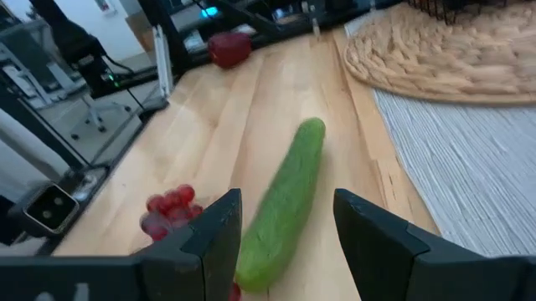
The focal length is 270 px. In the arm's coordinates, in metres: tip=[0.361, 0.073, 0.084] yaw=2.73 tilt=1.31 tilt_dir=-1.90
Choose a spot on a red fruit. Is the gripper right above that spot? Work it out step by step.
Red fruit: at (185, 189)
Where the gripper would land: below the picture
Error right in the picture ≈ -0.108 m
Error up in the picture ≈ 0.100 m
Picture right, in the arm's axes = (cos(yaw), sin(yaw)) = (cos(2.73), sin(2.73)) = (-0.916, 0.400)
Picture up, in the arm's axes = (-sin(yaw), cos(yaw)) = (-0.400, -0.916)
Move = error right · picture right + error up · picture up = -0.108 · (-0.916, 0.400) + 0.100 · (-0.400, -0.916) = (0.059, -0.135) m
Target = tip + move = (0.361, 0.073) + (0.059, -0.135) = (0.420, -0.062) m
Length of the move = √(0.059² + (-0.135)²) = 0.147 m
Lined up (within 0.02 m)? 0.147 ≥ 0.02, so no
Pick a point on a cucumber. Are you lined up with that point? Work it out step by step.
Cucumber: at (274, 231)
Where the gripper would land: below the picture
Error right in the picture ≈ -0.027 m
Error up in the picture ≈ 0.036 m
Picture right, in the arm's axes = (cos(yaw), sin(yaw)) = (cos(2.73), sin(2.73)) = (-0.916, 0.400)
Picture up, in the arm's axes = (-sin(yaw), cos(yaw)) = (-0.400, -0.916)
Move = error right · picture right + error up · picture up = -0.027 · (-0.916, 0.400) + 0.036 · (-0.400, -0.916) = (0.010, -0.044) m
Target = tip + move = (0.361, 0.073) + (0.010, -0.044) = (0.371, 0.029) m
Length of the move = √(0.010² + (-0.044)²) = 0.045 m
Lined up (within 0.02 m)? 0.045 ≥ 0.02, so no
